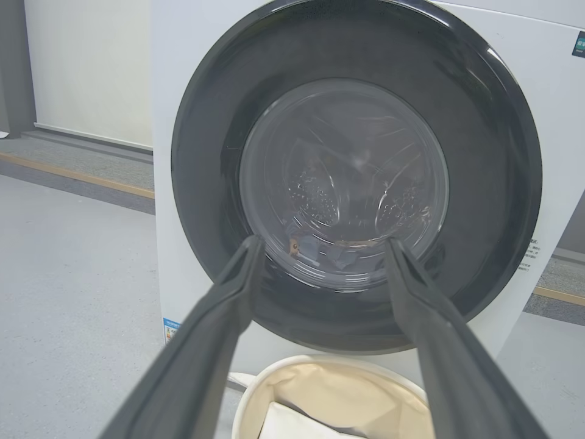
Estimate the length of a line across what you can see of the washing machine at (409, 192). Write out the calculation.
True span ~ 61.7 cm
Edge pixels: (155, 192), (582, 192)
Apparent span = 582 - 155 = 427 px
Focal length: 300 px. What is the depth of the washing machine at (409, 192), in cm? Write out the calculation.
Depth = focal length * true span / apparent span = 300 * 61.7 / 427 = 43.3 cm
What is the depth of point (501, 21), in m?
0.32
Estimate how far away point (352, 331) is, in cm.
45.0
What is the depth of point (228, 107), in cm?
40.2
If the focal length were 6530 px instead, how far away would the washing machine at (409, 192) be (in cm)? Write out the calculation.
Depth = focal length * true span / apparent span = 6530 * 61.7 / 427 = 943.6 cm
